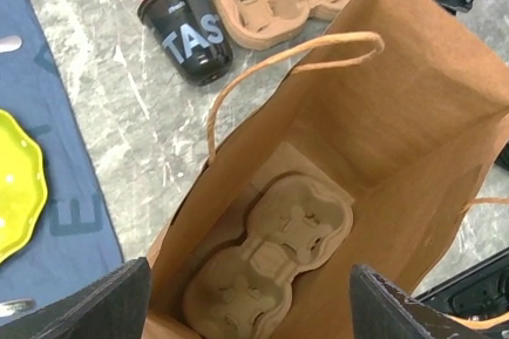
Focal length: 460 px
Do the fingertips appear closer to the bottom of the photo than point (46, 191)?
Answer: yes
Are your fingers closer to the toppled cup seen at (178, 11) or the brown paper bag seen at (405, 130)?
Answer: the brown paper bag
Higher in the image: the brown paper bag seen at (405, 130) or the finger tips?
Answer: the brown paper bag seen at (405, 130)
